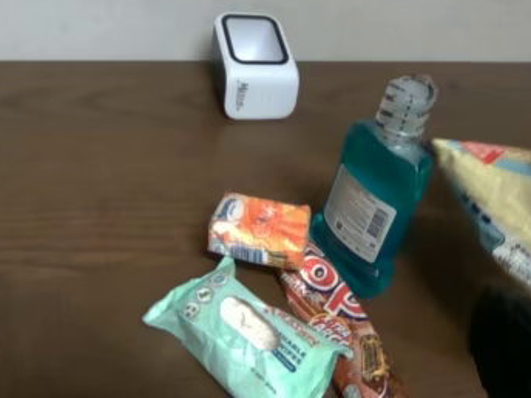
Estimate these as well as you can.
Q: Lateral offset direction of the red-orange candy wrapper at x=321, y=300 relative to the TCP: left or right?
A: right
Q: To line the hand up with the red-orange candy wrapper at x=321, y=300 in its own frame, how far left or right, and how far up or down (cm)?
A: 7.0 to the right, 20.1 down
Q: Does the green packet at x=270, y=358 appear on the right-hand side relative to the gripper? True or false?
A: true
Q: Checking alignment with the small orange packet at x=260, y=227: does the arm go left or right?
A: right
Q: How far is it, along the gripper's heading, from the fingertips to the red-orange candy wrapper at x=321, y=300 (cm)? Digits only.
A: 20.7
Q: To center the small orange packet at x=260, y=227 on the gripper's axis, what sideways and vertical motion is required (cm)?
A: 2.5 to the right, 15.8 down
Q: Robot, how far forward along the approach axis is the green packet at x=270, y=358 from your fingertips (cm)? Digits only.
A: 14.5
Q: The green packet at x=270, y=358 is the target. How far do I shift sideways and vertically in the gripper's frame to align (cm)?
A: 2.7 to the right, 18.9 down
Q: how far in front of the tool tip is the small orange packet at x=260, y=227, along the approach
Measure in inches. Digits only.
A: 9.4
